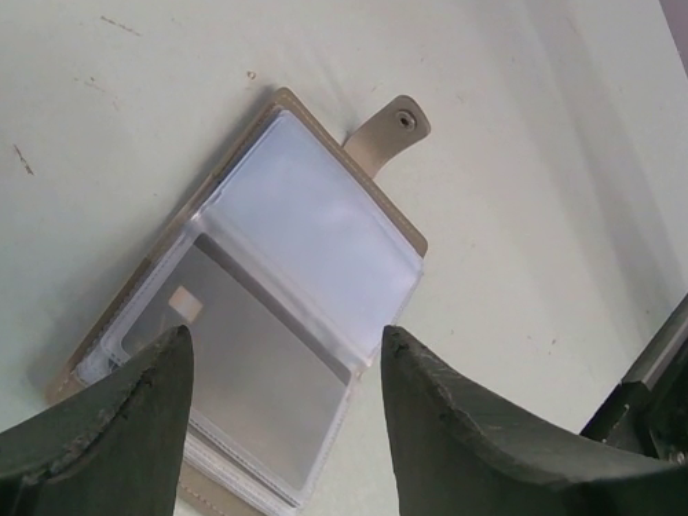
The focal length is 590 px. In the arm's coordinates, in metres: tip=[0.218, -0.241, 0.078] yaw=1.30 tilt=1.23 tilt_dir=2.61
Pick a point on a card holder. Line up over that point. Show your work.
Card holder: at (282, 266)
Where the gripper would land: (165, 365)
Gap right in the image ≈ 0.042 m
Gap up in the image ≈ 0.040 m
Image right, in the arm's axes = (cos(yaw), sin(yaw)) = (cos(1.30), sin(1.30)) = (0.267, 0.964)
Image up, in the arm's axes = (-sin(yaw), cos(yaw)) = (-0.964, 0.267)
Move = gap right × image right + gap up × image up = 0.042 × (0.267, 0.964) + 0.040 × (-0.964, 0.267) = (-0.027, 0.051) m
Target = tip + move = (0.218, -0.241) + (-0.027, 0.051) = (0.191, -0.190) m
Length of the move = √((-0.027)² + 0.051²) = 0.058 m
Lined up already (within 0.02 m)? 0.058 ≥ 0.02, so no
